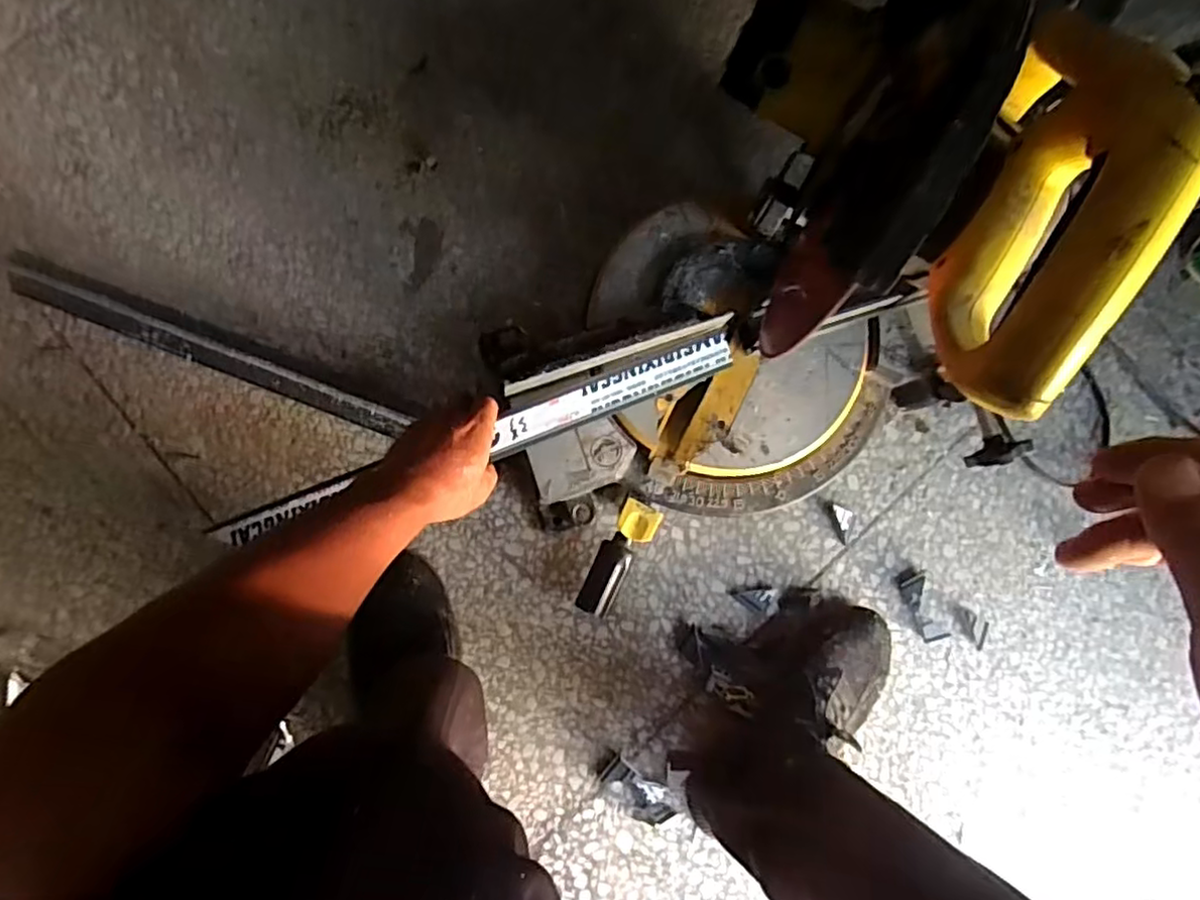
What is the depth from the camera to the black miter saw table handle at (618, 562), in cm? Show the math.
Edges: (648, 503), (588, 614)
Real span parallel to the image plane ≈ 12.0 cm
Span in the image = √((648 − 588)² + (614 − 503)²) = 126 px
Focal length ≈ 660 px
Depth = focal length × real span ÷ span in the image = 660 × 12.0 ÷ 126 = 62.9 cm
